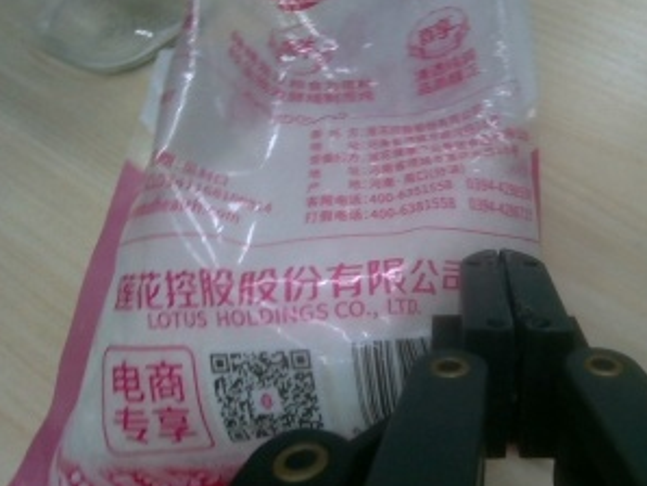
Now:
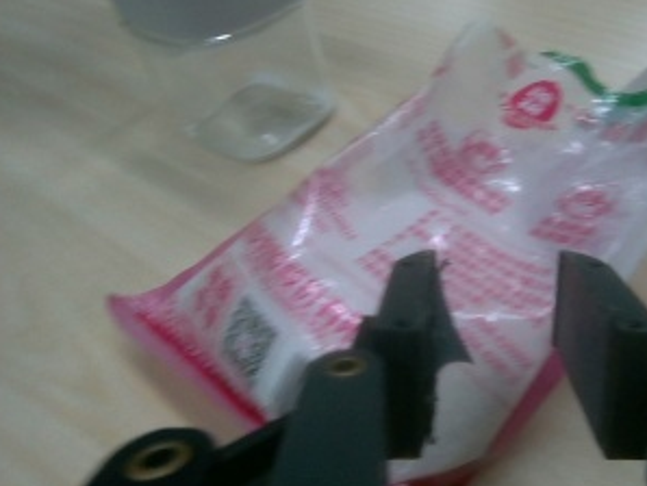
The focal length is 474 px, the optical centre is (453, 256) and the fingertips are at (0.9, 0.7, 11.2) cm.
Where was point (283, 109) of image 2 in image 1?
[142, 5]
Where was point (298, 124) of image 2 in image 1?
[169, 26]
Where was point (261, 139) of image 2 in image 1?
[133, 36]
